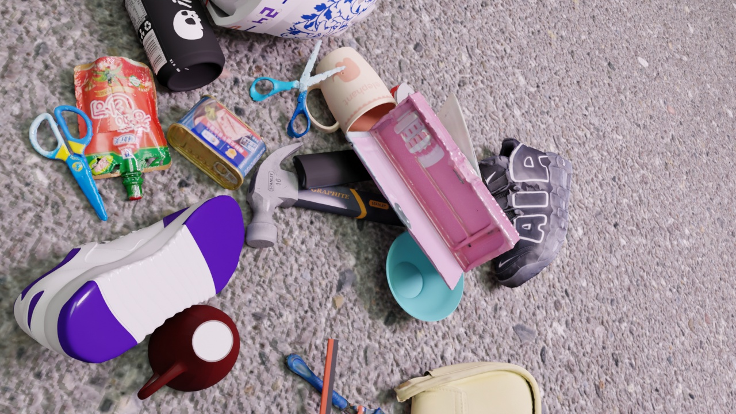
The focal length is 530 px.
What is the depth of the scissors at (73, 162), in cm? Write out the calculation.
Edge pixels: (29, 131), (107, 215)
Physical size across the view: about 11.7 cm
Size in the image = sqrt((107 - 29)^2 + (215 - 131)^2) = 115 px
Depth = focal length * physical size / size in the image = 530 * 11.7 / 115 = 53.9 cm
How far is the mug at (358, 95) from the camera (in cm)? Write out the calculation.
Edge pixels: (310, 89), (388, 89)
Physical size across the view: about 10.5 cm
Size in the image = 388 - 310 = 78 px
Depth = focal length * physical size / size in the image = 530 * 10.5 / 78 = 71.3 cm
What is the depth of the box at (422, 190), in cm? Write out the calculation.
Edge pixels: (383, 116), (485, 263)
Physical size across the view: about 22.1 cm
Size in the image = sqrt((485 - 383)^2 + (263 - 116)^2) = 179 px
Depth = focal length * physical size / size in the image = 530 * 22.1 / 179 = 65.4 cm
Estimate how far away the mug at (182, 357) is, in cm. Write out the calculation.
Edge pixels: (147, 350), (239, 350)
Physical size across the view: about 8.9 cm
Size in the image = 239 - 147 = 92 px
Depth = focal length * physical size / size in the image = 530 * 8.9 / 92 = 51.3 cm
